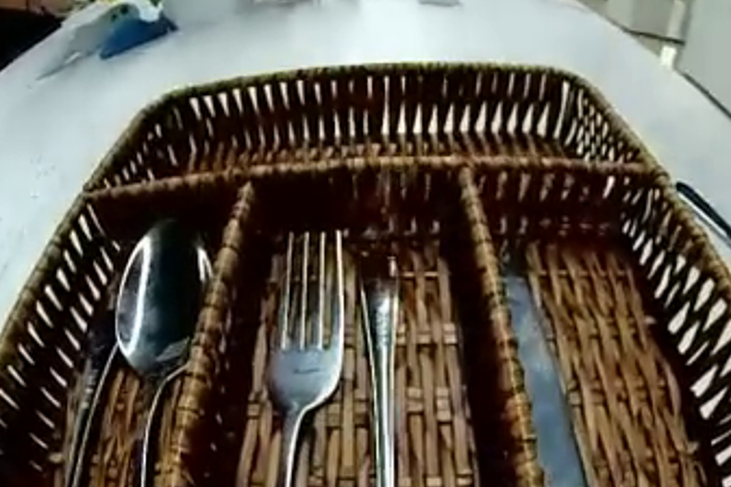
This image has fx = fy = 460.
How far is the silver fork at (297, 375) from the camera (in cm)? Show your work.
Physical span ≈ 2.5 cm
Endpoints: (268, 371), (337, 381)
Span in pixels = √((337 − 268)² + (381 − 371)²) = 70 px
Depth = focal length × physical span / span in pixels = 460 × 2.5 / 70 = 16.4 cm
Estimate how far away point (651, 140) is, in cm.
26.0
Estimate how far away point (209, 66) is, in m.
0.391
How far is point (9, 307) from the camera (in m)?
0.201
